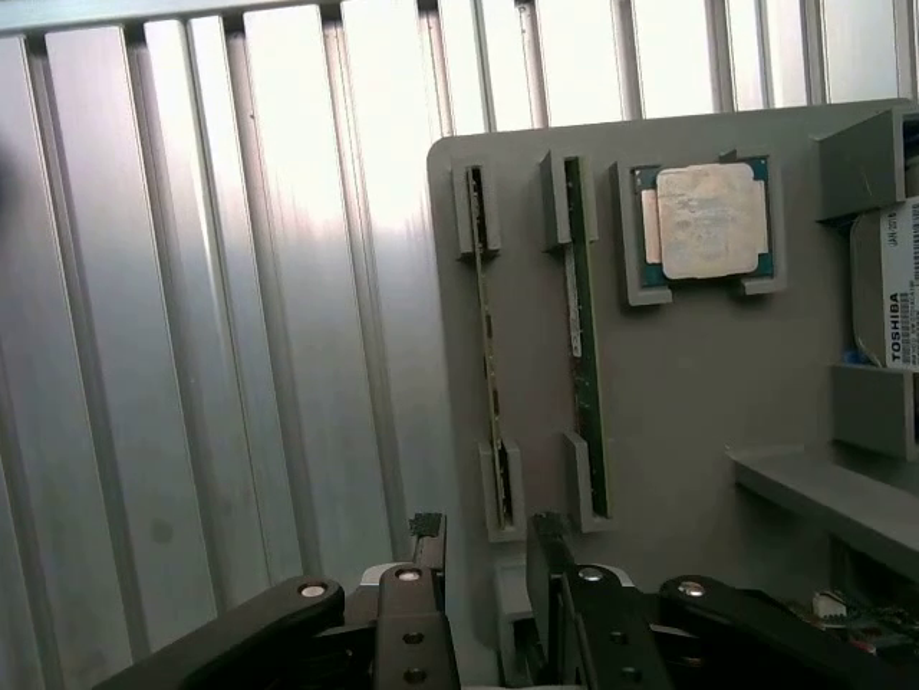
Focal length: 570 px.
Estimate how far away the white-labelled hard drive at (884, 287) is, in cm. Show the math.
Real size ≈ 6.0 cm
Edges: (884, 209), (884, 367)
Apparent size = 367 - 209 = 158 px
Depth = focal length · real size / apparent size = 570 · 6.0 / 158 = 21.6 cm
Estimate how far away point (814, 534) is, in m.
0.243
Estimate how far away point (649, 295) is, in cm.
22.3
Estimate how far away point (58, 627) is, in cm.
24.5
